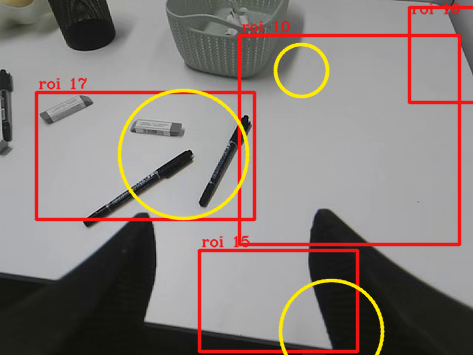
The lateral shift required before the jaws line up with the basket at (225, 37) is 0.3 centimetres left.
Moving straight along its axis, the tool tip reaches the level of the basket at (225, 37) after 37.8 centimetres.
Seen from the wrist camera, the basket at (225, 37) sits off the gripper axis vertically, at 2.9 centimetres up.
